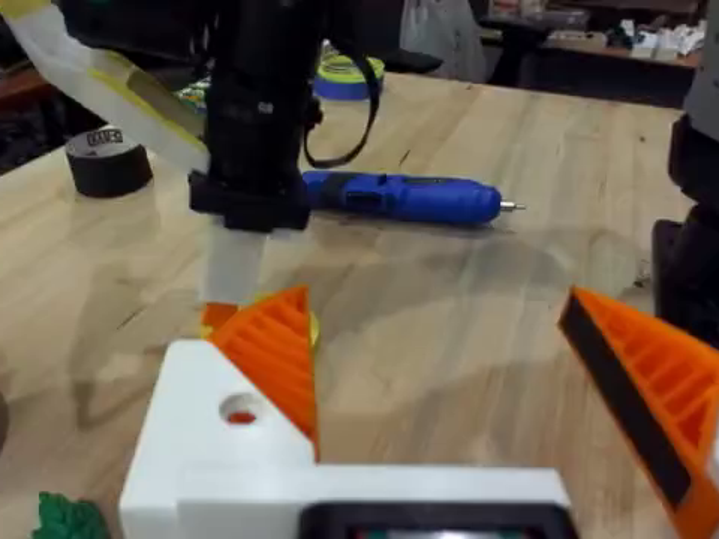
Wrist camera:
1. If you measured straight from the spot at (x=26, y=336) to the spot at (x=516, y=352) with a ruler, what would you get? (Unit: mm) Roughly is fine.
Around 377 mm.
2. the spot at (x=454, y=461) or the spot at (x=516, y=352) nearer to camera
The spot at (x=454, y=461).
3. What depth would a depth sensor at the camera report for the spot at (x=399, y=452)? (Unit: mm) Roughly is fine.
Around 340 mm.
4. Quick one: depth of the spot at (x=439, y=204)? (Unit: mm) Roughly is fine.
Around 543 mm.
